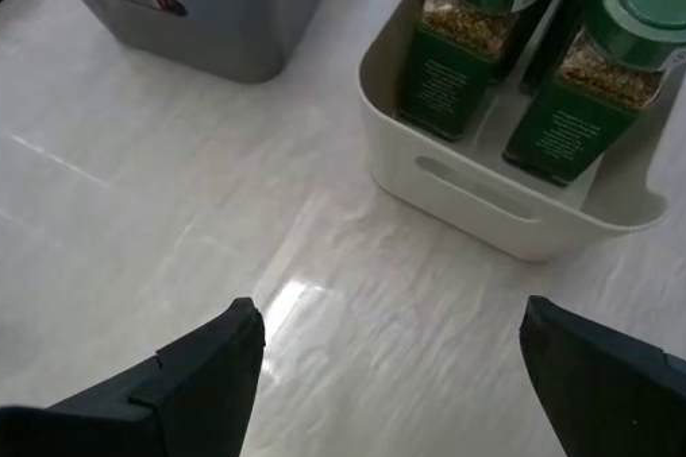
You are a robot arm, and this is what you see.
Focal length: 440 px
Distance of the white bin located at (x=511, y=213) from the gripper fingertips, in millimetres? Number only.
112
